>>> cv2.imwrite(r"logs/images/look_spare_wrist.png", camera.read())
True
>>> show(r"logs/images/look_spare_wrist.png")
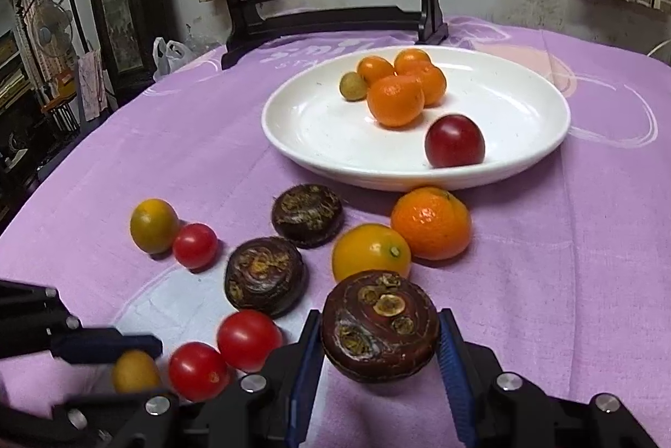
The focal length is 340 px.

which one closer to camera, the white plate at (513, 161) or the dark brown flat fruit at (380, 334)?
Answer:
The dark brown flat fruit
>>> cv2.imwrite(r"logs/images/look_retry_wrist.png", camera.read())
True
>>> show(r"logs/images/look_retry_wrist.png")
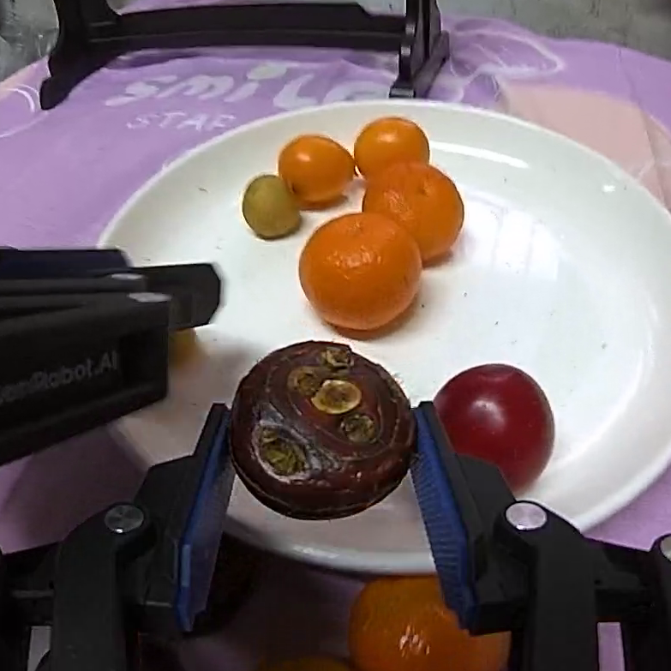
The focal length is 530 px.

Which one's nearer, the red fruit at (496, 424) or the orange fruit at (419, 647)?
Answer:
The orange fruit
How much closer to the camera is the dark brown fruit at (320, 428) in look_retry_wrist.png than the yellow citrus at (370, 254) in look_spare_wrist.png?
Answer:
1.7 inches
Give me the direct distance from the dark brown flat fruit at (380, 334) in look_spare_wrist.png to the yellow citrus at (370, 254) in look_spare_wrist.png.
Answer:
Around 2.0 inches
